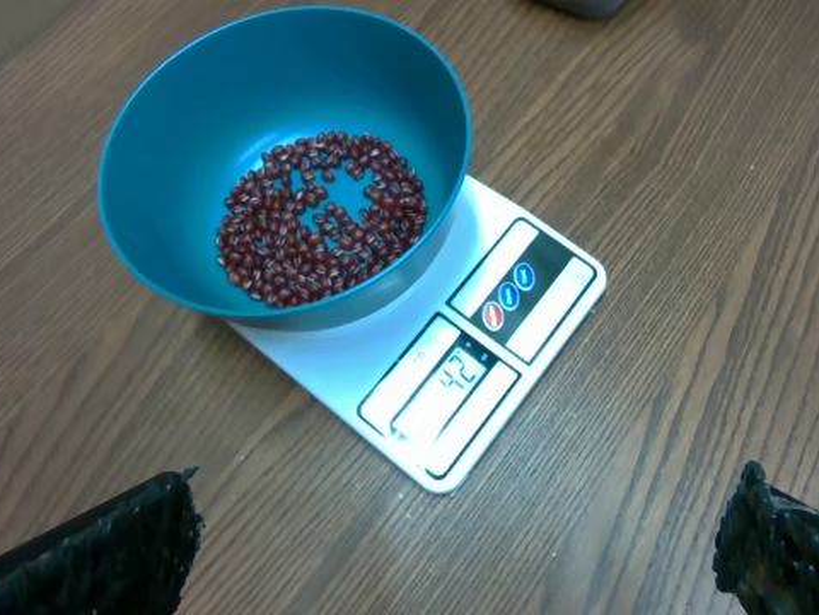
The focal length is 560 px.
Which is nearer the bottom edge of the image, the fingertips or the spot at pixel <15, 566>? The spot at pixel <15, 566>.
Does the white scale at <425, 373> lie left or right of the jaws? Left.
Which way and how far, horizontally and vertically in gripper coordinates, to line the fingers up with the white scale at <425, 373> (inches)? 0.8 in left / 3.2 in down.
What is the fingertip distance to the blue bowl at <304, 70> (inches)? 10.8 in.
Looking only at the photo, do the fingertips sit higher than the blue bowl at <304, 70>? No.
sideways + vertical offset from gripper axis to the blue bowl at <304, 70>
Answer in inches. 3.5 in left / 2.2 in up.
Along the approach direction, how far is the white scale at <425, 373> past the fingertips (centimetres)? 17.0 cm.
